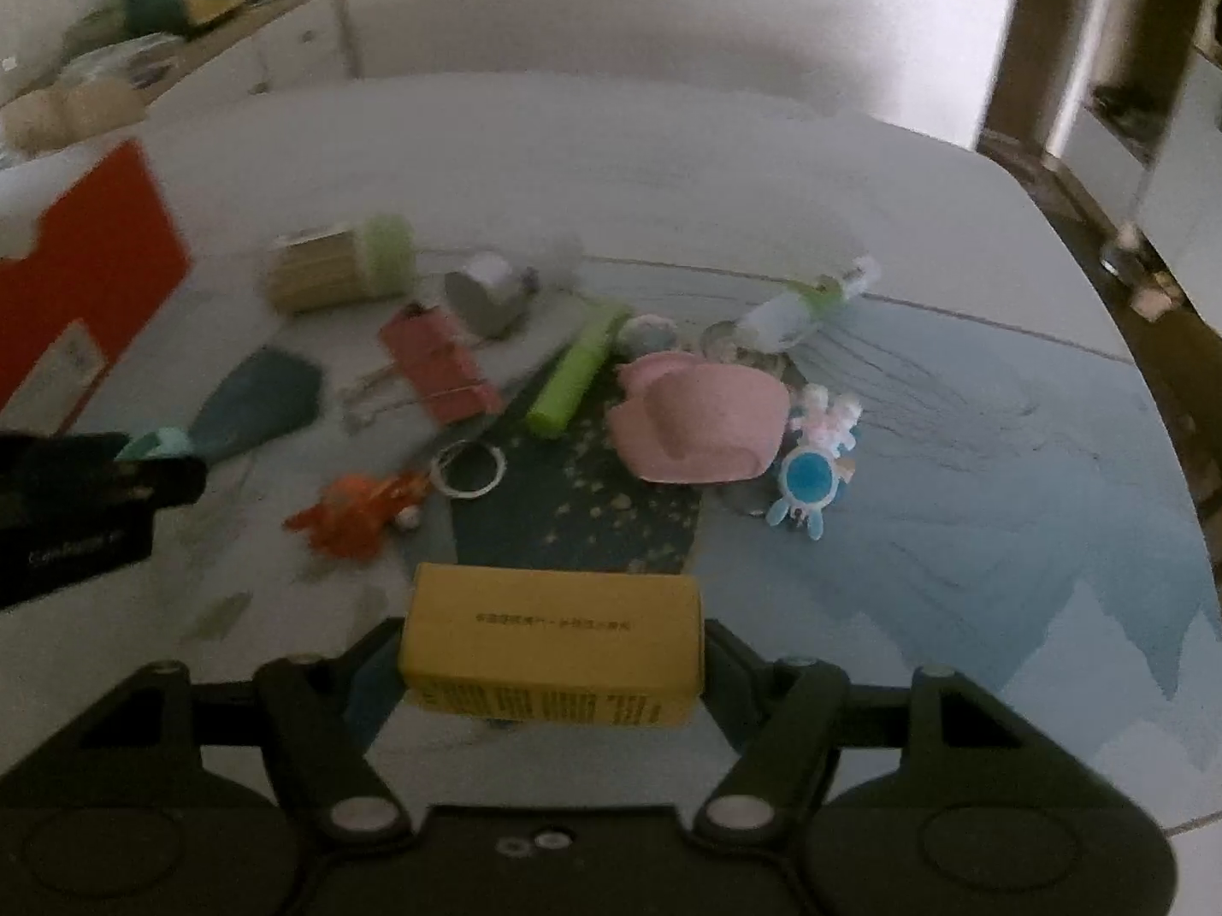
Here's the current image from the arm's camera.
Is the pixel column number of the little toy at 812,475 lower than that of the image's centre column?
Answer:
No
Nudging the little toy at 812,475 so it sits nearer the image's vertical centre line means moving it which way, left or right?
Answer:
Left
